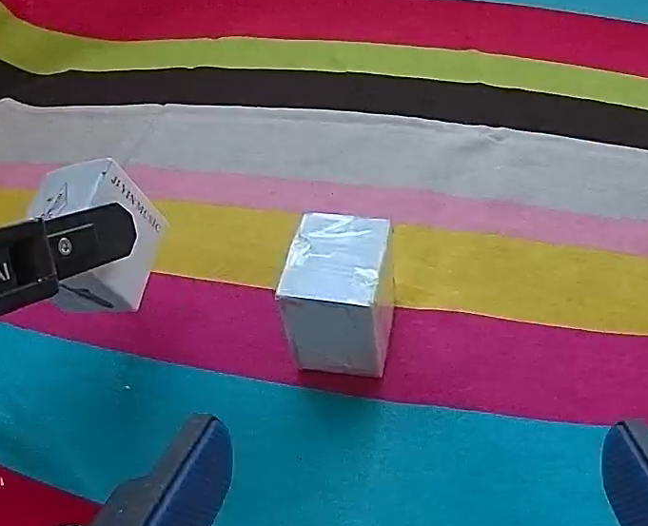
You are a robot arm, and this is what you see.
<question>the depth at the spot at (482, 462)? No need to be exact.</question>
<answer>19cm.</answer>
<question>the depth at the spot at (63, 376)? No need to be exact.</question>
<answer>23cm.</answer>
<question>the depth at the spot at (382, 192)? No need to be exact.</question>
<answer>28cm.</answer>
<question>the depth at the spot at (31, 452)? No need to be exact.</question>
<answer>21cm.</answer>
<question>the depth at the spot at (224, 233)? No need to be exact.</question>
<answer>27cm.</answer>
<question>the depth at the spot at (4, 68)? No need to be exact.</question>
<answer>40cm.</answer>
